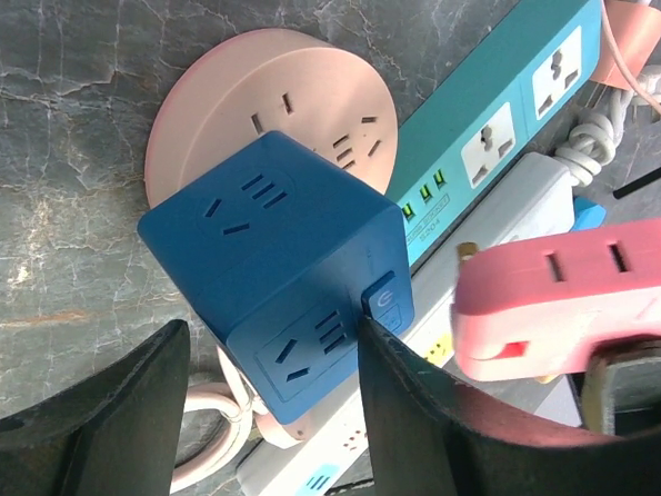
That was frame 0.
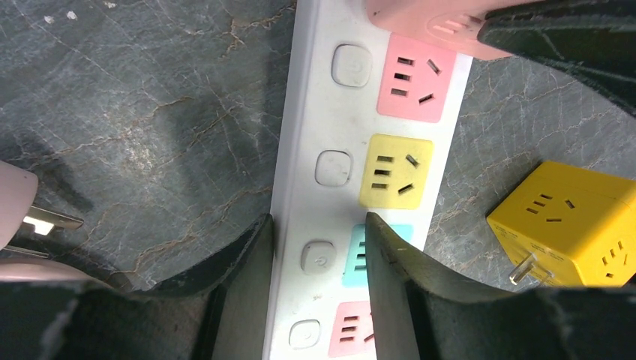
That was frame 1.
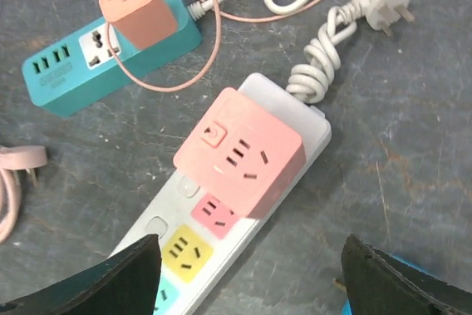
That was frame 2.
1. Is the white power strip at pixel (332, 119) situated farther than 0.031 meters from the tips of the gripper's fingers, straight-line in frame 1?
Yes
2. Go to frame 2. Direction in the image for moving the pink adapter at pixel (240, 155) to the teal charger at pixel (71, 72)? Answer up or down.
Up
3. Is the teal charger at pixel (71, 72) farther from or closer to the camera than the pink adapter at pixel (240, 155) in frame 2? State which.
Farther
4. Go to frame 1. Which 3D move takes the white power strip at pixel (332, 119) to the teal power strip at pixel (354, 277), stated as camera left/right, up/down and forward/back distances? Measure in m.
Right 0.011 meters, down 0.070 meters, forward 0.027 meters
